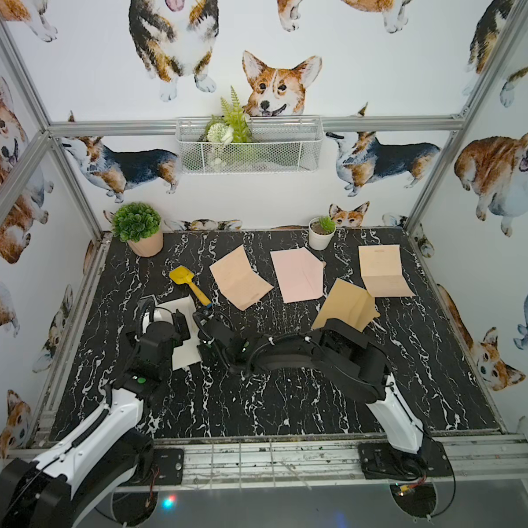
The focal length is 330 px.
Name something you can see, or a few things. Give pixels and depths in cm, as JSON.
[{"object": "pink lined letter paper", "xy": [232, 273], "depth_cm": 106.6}, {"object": "pink envelope", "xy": [299, 275], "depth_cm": 110.8}, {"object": "green plant in terracotta pot", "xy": [137, 225], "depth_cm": 103.8}, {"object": "fern and white flower", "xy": [230, 127], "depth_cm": 83.2}, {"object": "small plant in white pot", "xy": [321, 229], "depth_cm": 112.4}, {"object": "yellow toy shovel", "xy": [181, 275], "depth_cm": 108.5}]
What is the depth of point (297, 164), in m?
0.918
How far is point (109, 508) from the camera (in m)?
0.709
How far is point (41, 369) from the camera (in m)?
0.917
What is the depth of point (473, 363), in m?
0.964
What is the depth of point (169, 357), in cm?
66.6
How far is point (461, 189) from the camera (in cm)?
100.0
